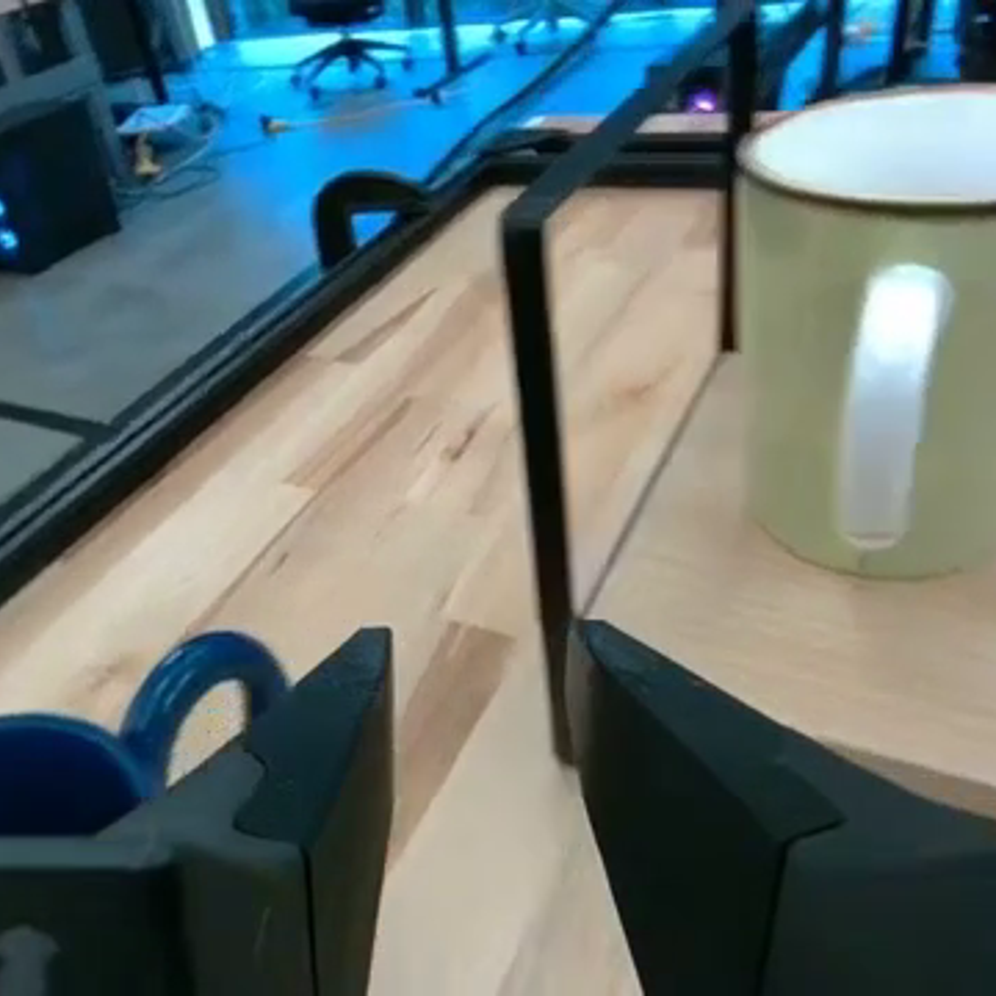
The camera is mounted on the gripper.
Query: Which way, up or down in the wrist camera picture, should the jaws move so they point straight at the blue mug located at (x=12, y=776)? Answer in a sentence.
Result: Shift down, then it points at the blue mug located at (x=12, y=776).
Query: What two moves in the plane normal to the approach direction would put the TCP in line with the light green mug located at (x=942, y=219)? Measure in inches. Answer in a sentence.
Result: That's 4.4 inches right and 1.9 inches up.
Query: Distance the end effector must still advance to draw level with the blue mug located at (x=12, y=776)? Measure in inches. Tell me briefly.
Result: Roughly 3.6 inches.
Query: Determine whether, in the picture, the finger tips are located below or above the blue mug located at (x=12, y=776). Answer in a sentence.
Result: The finger tips appear above the blue mug located at (x=12, y=776) in the picture.
